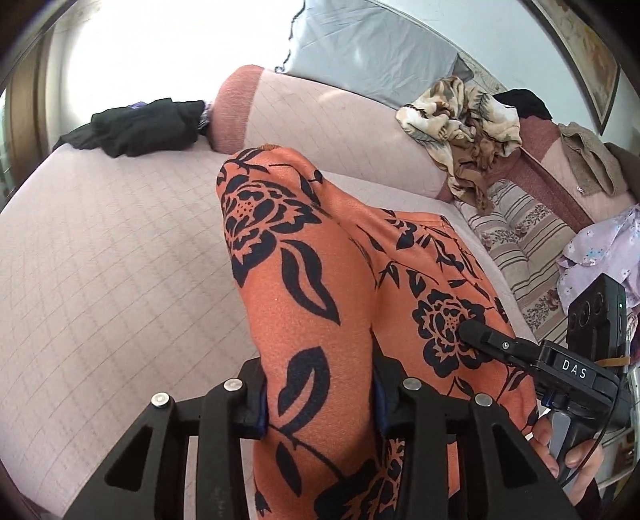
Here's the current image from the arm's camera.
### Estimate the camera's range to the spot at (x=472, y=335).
14.6 cm

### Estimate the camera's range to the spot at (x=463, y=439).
6.0 cm

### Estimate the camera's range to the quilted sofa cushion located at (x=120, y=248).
25.0 cm

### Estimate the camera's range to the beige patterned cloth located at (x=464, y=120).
63.4 cm

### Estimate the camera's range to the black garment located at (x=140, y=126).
34.6 cm

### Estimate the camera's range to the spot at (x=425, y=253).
20.1 cm

